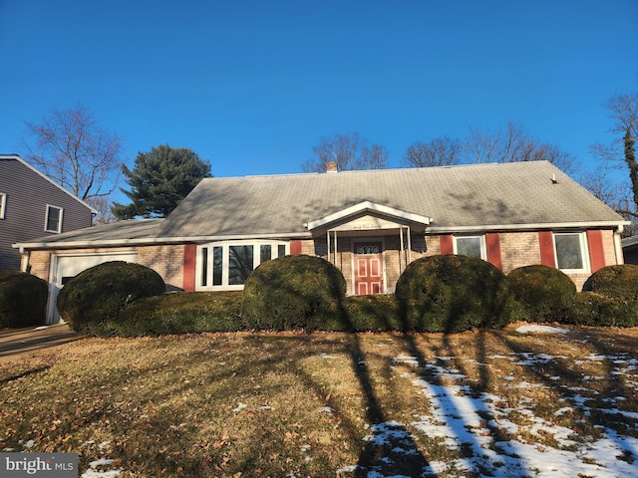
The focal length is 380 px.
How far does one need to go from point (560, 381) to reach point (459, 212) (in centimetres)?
940

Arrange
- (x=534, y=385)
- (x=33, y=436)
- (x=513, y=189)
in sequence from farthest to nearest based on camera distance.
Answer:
(x=513, y=189) → (x=534, y=385) → (x=33, y=436)

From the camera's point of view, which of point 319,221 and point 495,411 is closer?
point 495,411

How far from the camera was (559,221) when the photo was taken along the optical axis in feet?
41.7

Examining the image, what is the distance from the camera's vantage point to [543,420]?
4148 millimetres

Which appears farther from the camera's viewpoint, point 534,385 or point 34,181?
point 34,181

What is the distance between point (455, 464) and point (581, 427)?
5.53 feet

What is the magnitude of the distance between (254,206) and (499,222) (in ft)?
30.9

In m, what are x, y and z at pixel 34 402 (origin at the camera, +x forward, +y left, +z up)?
(5.22, 3.90, -2.24)

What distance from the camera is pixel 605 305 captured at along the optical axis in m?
9.34

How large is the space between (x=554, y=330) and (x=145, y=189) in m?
31.6

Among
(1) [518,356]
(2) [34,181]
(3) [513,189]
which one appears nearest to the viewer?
(1) [518,356]

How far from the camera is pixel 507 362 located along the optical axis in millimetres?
6297

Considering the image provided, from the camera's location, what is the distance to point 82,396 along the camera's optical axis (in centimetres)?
537

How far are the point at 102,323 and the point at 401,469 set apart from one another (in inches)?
341

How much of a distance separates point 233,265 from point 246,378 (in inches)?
329

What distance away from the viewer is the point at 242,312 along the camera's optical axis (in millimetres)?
9414

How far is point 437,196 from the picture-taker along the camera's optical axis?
15500 millimetres

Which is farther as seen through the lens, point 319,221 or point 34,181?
point 34,181

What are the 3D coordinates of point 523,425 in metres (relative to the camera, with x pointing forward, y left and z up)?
(4.04, -2.17, -1.98)

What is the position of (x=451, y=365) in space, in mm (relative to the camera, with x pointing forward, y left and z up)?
(6277, -2173, -2091)

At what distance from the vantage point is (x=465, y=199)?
1505 cm

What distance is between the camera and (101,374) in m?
6.36
